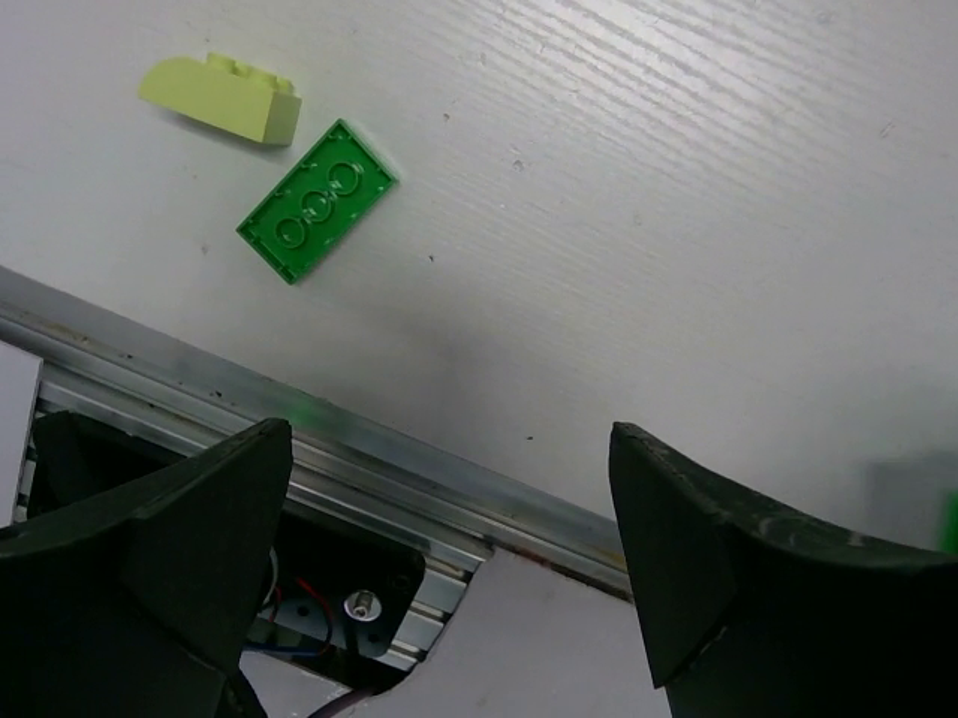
### How far do I shift left or right to line up with the green lego at pixel (318, 220) in cm? No need to be exact.
left by 6

### Give the pixel coordinates of the pale yellow-green lego.
(222, 99)

